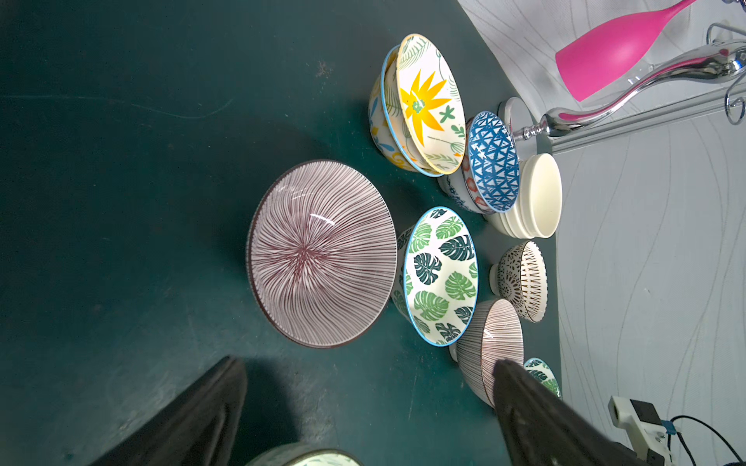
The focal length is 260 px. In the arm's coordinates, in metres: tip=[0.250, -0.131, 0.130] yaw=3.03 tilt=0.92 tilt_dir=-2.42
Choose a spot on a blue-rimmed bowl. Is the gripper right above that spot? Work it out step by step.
Blue-rimmed bowl: at (436, 282)
Where the gripper would land: (291, 339)
Error right in the picture ≈ 0.178 m
Error up in the picture ≈ 0.023 m
Picture right, in the arm's axes = (cos(yaw), sin(yaw)) = (cos(3.03), sin(3.03)) = (-0.994, 0.111)
Picture up, in the arm's axes = (-sin(yaw), cos(yaw)) = (-0.111, -0.994)
Move = error right × picture right + error up × picture up = 0.178 × (-0.994, 0.111) + 0.023 × (-0.111, -0.994) = (-0.179, -0.003) m
New position = tip + move = (0.250, -0.131) + (-0.179, -0.003) = (0.071, -0.134) m
Length of the move = √((-0.179)² + (-0.003)²) = 0.179 m
Lined up (within 0.02 m)? 0.179 ≥ 0.02, so no
